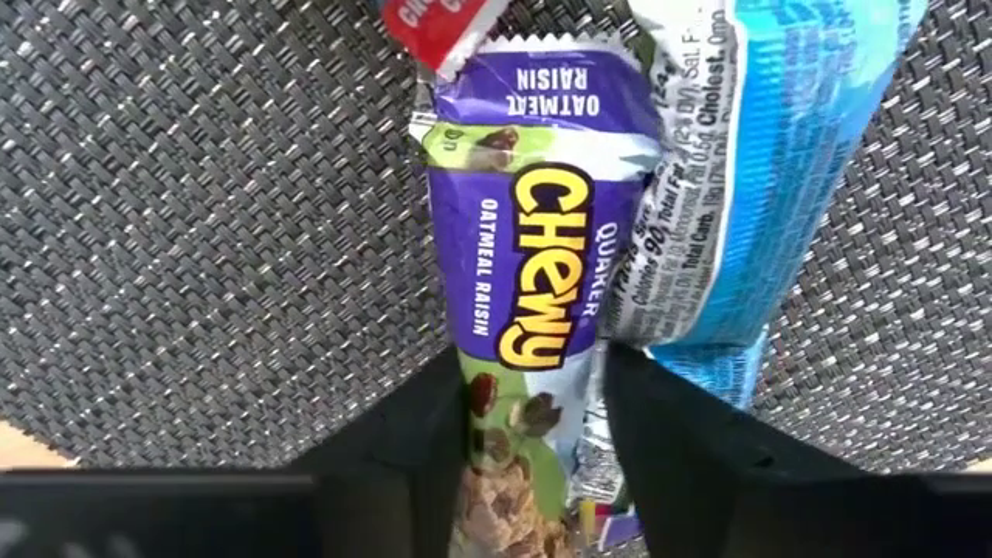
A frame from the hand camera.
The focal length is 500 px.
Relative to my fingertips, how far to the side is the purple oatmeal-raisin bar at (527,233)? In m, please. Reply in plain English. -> Roughly 0.006 m to the left for the purple oatmeal-raisin bar at (527,233).
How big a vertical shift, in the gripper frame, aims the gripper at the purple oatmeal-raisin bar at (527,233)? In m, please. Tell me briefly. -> Should be 0.037 m up.
